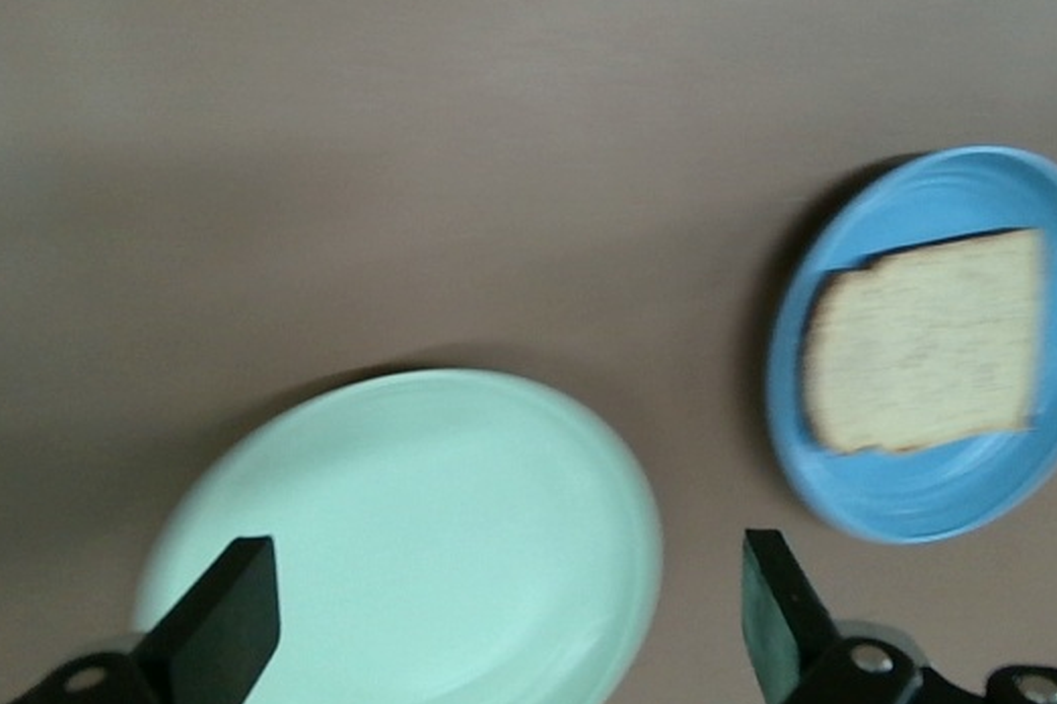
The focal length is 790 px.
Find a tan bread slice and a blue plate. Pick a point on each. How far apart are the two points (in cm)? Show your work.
Tan bread slice: at (926, 337), depth: about 37.4 cm
Blue plate: at (948, 489), depth: about 40.2 cm
Difference across the image: about 8.5 cm
Depth difference = 40.2 - 37.4 = 2.8 cm
Total distance = sqrt(difference across the image^2 + depth difference^2) = sqrt(8.5^2 + 2.8^2) = 8.9 cm
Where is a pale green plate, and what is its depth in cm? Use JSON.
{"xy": [461, 520], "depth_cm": 33.3}
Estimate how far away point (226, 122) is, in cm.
28.3
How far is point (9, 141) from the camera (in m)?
0.264
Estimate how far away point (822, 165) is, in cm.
36.1
